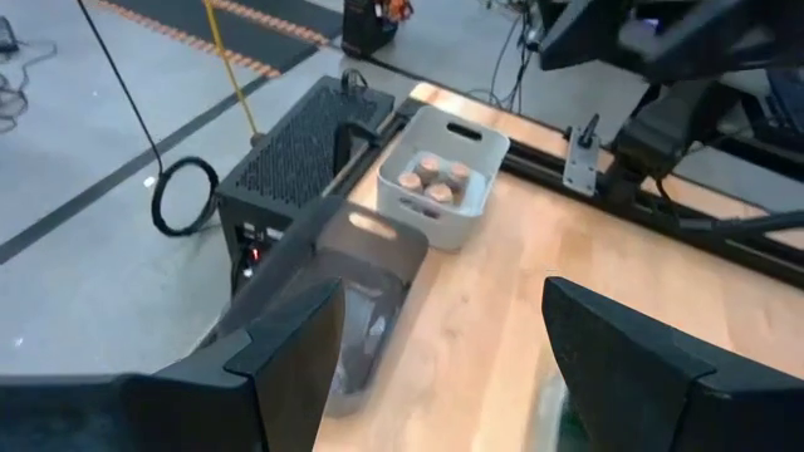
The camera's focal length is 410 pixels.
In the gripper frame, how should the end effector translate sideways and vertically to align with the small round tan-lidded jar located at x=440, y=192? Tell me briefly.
You'd move 3.3 cm right and 7.7 cm down.

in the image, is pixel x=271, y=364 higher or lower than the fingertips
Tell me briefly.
Pixel x=271, y=364 is lower in the image.

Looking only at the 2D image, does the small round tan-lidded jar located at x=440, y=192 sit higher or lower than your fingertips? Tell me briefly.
In the 2D image, the small round tan-lidded jar located at x=440, y=192 appears higher than the fingertips.

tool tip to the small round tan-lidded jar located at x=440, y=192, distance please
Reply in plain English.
Straight-line range from the fingertips to the small round tan-lidded jar located at x=440, y=192: 41.6 cm.

